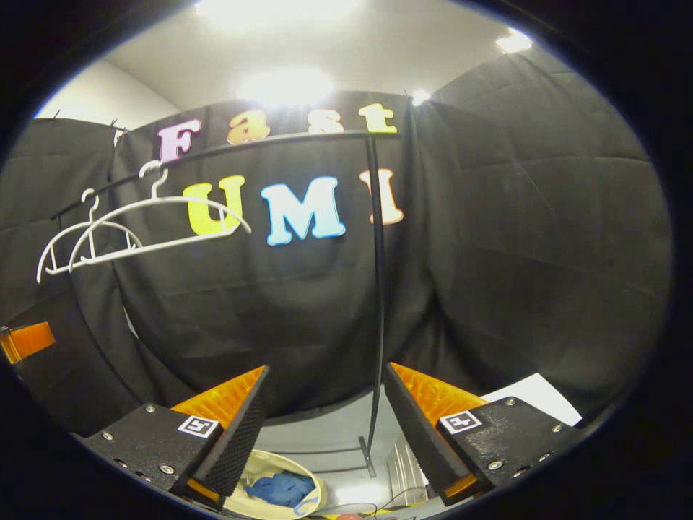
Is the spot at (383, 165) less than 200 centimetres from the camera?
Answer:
yes
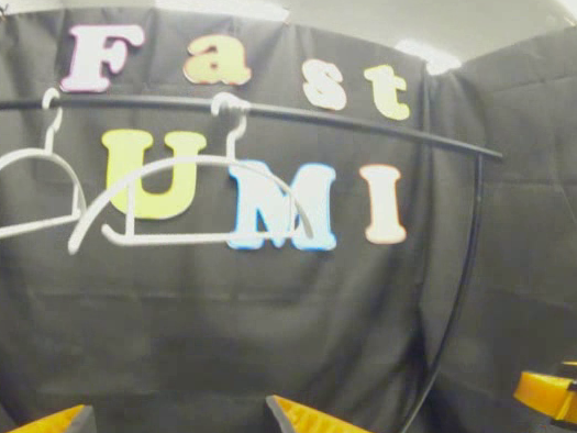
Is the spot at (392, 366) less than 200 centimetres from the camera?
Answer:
yes
